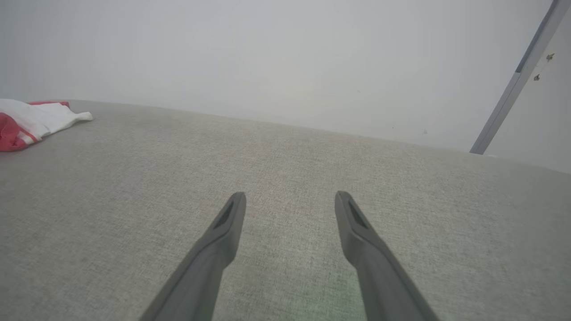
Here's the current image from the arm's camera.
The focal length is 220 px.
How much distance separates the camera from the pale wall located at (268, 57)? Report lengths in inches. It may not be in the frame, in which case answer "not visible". about 18.0 inches
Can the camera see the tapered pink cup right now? no
